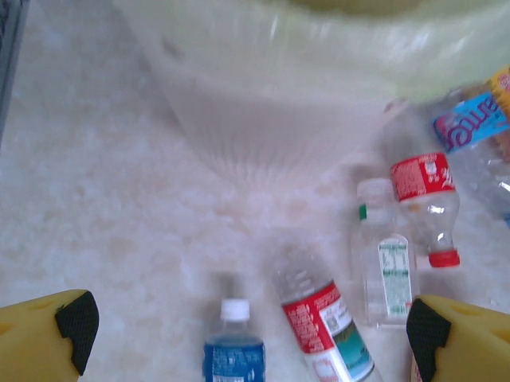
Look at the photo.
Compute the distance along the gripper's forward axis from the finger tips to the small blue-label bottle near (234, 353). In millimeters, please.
127 millimeters ahead.
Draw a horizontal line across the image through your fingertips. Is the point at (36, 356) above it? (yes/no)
No.
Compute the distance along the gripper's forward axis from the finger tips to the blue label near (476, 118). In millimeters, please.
291 millimeters ahead.
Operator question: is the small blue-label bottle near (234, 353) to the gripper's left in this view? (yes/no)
Yes.
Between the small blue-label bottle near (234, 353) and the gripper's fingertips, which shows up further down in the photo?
In the photo, the small blue-label bottle near (234, 353) appears further down.
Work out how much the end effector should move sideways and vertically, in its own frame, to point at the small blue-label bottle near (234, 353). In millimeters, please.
Shift 16 millimeters left and 191 millimeters down.
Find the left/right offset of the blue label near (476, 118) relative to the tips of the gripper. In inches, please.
10.2 inches right, more or less.
